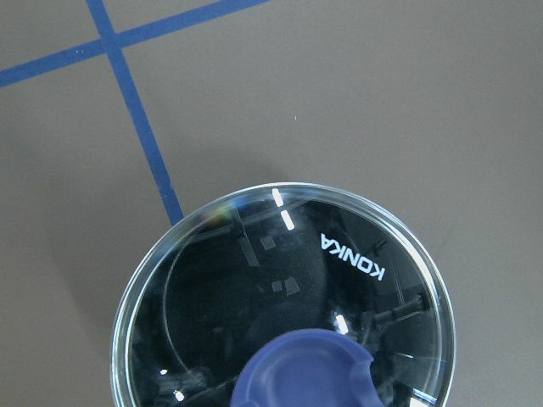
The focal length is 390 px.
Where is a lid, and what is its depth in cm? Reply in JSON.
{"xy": [242, 304], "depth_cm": 22.6}
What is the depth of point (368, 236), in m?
0.222
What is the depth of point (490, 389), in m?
0.305
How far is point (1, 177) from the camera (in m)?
0.259
